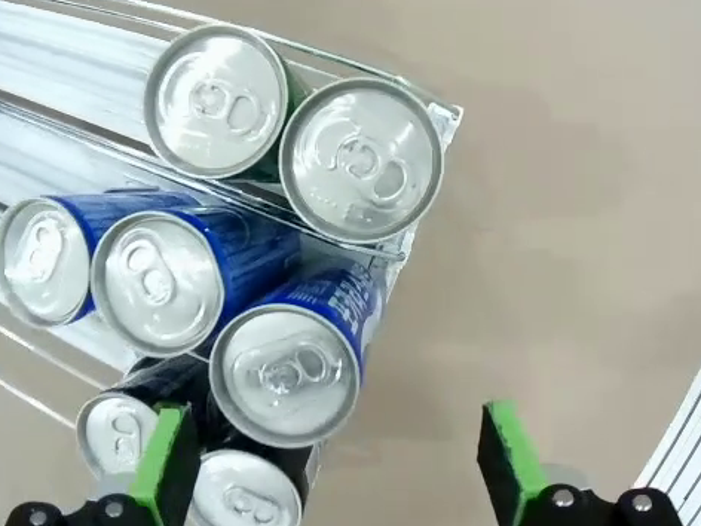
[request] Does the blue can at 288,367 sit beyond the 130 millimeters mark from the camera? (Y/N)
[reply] Y.
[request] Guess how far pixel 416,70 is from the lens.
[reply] Estimated at 294 millimeters.
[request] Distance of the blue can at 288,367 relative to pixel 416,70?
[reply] approx 196 millimeters
